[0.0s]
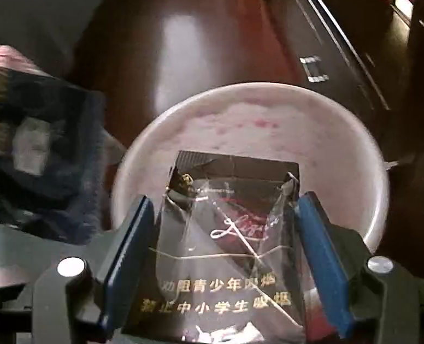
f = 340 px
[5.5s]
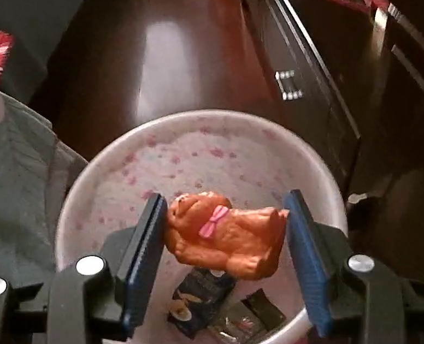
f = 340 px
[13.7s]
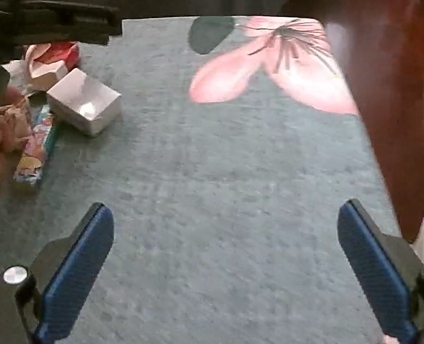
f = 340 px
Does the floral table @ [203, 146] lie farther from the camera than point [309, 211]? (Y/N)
Y
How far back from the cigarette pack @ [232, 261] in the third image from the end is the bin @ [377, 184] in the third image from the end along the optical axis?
4.6 inches
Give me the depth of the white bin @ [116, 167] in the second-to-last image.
11.8 inches
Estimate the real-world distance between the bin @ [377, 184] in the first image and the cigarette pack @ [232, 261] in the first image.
6.5 inches
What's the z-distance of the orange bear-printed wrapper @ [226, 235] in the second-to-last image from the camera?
4.3 inches
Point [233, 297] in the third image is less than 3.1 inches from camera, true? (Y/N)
N
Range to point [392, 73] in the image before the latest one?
8.5 inches
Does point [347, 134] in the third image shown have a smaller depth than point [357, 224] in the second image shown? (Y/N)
Y
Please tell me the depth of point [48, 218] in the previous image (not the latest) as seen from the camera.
14.9 inches
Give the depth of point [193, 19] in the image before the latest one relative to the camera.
51.2 inches
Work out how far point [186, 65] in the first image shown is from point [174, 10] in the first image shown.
17.4 inches
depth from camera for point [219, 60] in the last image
11.4 inches
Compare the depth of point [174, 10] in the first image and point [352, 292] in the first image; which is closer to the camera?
point [352, 292] in the first image
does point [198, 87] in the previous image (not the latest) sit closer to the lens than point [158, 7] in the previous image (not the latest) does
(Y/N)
Y
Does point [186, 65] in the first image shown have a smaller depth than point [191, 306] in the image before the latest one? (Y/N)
N
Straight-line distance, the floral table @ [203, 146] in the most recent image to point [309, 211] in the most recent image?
3.3 inches
